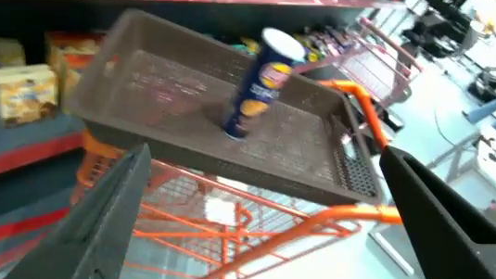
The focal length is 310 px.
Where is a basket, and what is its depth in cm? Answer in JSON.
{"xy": [153, 92], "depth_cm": 60.2}
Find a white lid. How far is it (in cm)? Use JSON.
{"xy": [279, 40], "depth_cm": 49.9}
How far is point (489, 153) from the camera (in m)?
1.533
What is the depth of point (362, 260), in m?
1.723
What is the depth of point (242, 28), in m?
1.398
